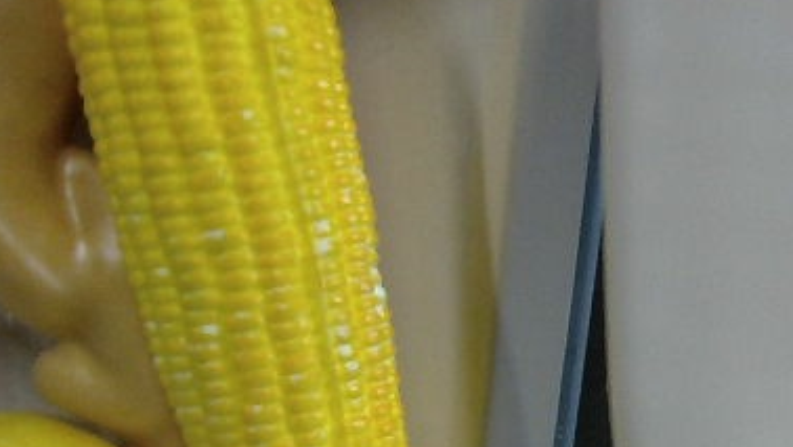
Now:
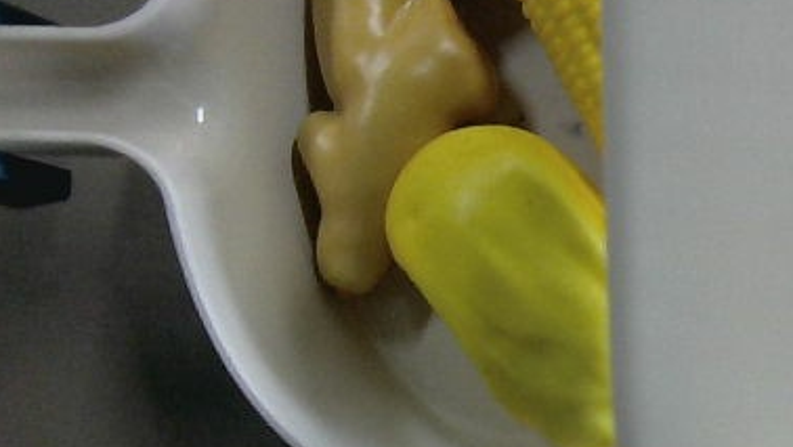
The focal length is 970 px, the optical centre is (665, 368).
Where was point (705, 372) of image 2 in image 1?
moved
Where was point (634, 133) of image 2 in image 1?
moved
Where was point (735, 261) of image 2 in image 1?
moved
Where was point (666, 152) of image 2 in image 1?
moved
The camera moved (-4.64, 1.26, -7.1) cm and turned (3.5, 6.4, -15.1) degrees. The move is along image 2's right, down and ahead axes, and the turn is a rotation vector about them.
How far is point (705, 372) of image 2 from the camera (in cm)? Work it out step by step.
Match in image 1: it moved, so can't triangulate
Estimated depth ~ 10.1 cm
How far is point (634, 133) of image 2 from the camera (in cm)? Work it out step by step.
Match in image 1: it moved, so can't triangulate
Estimated depth ~ 10.0 cm
